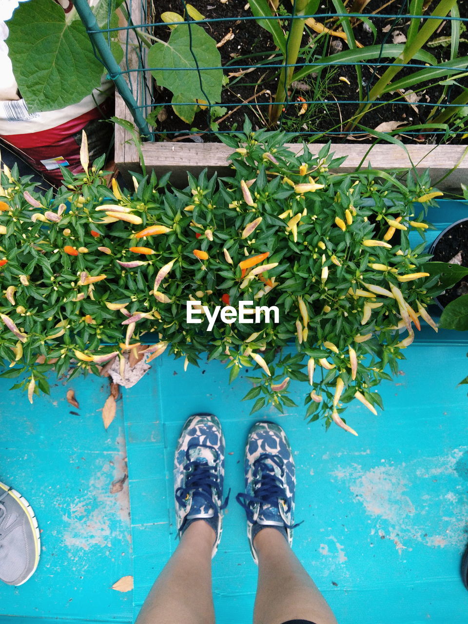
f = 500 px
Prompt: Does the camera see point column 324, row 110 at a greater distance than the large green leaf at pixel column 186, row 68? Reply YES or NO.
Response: YES

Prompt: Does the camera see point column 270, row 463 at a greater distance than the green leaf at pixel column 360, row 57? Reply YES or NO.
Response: YES

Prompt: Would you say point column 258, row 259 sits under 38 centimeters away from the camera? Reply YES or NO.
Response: NO

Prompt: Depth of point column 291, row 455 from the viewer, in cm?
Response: Close to 151 centimeters.

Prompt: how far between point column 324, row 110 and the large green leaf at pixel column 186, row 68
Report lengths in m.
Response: I get 0.54 meters.

